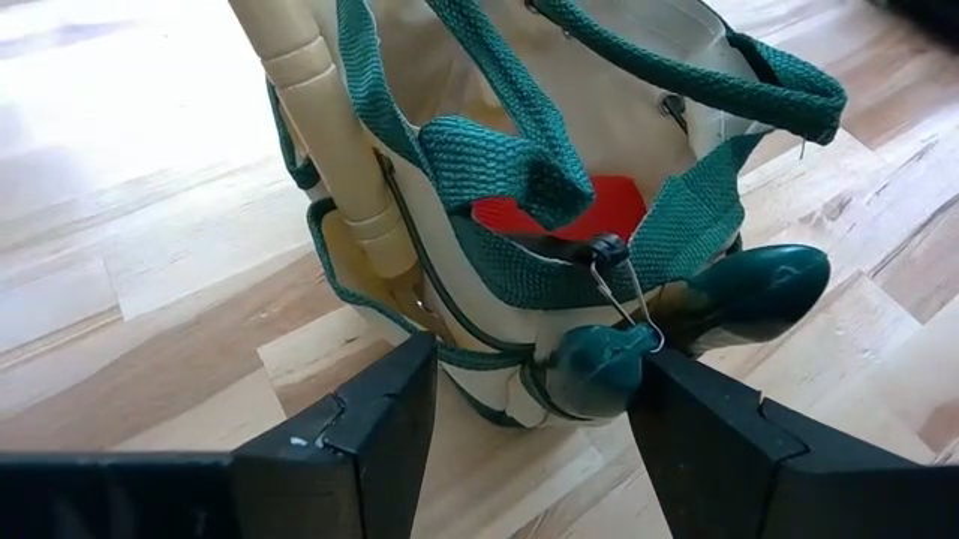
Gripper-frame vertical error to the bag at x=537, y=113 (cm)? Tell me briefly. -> You'd move 5.2 centimetres up.
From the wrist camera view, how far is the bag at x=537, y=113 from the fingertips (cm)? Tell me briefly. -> Looks like 5.5 centimetres.
